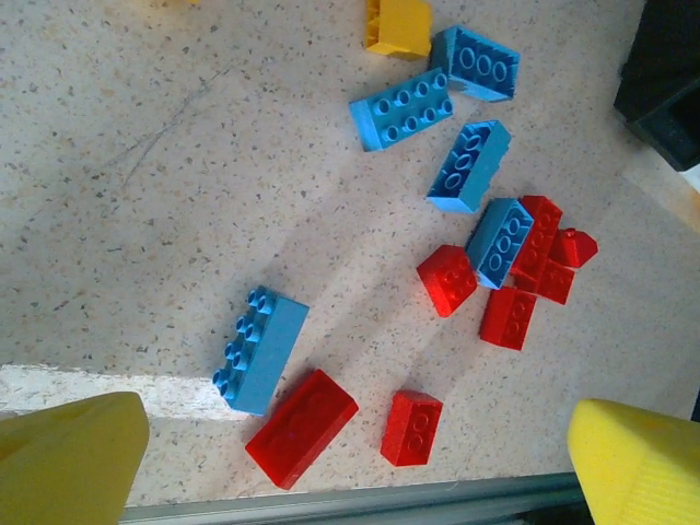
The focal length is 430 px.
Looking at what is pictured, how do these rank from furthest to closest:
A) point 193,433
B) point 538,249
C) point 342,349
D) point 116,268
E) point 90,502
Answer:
point 538,249
point 342,349
point 193,433
point 116,268
point 90,502

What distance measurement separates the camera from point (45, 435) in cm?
7.0

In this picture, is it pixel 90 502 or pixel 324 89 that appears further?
pixel 324 89

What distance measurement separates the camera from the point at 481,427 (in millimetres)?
379

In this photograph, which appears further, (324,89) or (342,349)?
(342,349)

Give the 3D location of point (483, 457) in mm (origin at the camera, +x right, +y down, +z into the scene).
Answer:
(123, 179, 387)

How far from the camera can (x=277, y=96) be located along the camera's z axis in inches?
9.33

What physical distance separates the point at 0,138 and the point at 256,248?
0.12 metres

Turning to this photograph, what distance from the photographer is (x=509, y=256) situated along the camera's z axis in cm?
33.1

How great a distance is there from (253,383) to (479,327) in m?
0.21

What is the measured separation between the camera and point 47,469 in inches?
2.58

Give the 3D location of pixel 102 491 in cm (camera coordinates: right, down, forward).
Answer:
(-4.7, 4.3, 7.9)

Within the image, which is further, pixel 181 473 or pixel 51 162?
pixel 181 473

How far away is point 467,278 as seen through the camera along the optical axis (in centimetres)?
30.5

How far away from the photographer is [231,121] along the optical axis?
226mm

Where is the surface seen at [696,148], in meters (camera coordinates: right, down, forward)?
(0.331, -0.109, 0.402)

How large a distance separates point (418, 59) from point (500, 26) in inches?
3.62

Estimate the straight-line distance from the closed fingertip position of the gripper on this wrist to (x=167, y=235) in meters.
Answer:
0.16

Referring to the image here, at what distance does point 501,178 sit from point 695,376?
54.2cm

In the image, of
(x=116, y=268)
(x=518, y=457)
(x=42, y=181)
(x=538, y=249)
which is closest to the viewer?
(x=42, y=181)

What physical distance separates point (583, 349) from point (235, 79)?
427 mm

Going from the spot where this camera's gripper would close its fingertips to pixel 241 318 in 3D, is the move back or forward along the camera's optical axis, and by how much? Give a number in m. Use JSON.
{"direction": "forward", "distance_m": 0.146}

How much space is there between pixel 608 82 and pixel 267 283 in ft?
1.24

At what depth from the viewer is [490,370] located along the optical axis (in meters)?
0.37

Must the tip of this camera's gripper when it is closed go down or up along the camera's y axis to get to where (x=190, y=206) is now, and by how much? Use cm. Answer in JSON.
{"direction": "up", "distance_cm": 6.3}

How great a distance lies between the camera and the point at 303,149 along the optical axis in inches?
9.84

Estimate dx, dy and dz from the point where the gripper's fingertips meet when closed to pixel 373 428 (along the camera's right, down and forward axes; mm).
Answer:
(16, 88, 219)
